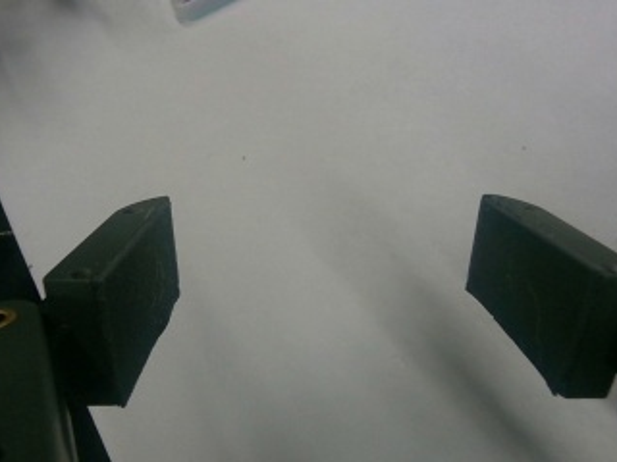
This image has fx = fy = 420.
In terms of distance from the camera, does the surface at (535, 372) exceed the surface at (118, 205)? No.
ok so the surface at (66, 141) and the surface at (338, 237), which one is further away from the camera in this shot The surface at (66, 141).
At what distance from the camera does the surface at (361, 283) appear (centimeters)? 15 centimetres.
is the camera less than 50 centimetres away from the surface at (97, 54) Yes.
